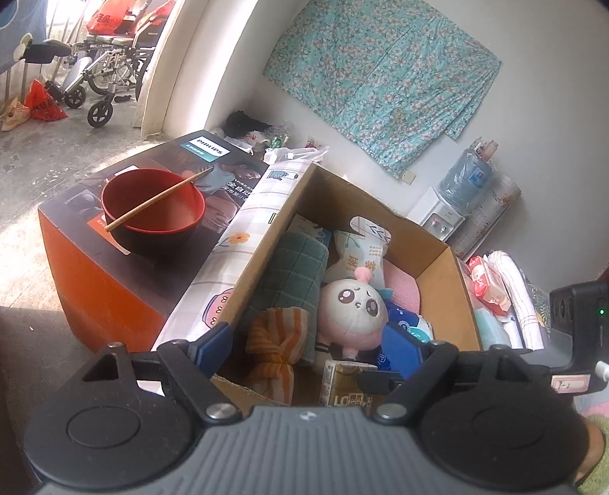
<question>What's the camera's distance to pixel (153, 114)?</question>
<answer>1.34 metres</answer>
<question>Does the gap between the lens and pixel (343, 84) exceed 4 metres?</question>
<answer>nope</answer>
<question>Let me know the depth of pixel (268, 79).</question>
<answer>1.73 metres</answer>
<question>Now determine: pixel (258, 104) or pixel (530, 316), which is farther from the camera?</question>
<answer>pixel (258, 104)</answer>
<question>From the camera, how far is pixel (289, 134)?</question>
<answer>1.93 metres</answer>
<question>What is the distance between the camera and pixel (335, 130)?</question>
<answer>1.86 metres</answer>
